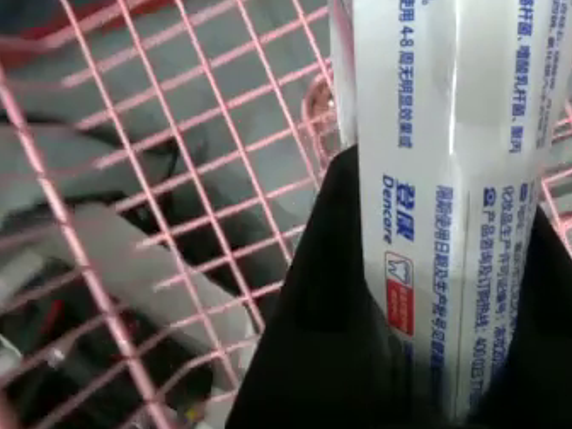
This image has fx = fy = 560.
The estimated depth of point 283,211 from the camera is 949 millimeters.
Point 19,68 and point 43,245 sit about 362 millimeters from each other.
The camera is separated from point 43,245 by 778 millimeters.
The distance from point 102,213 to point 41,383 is 257 millimeters.
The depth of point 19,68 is 979 millimeters.
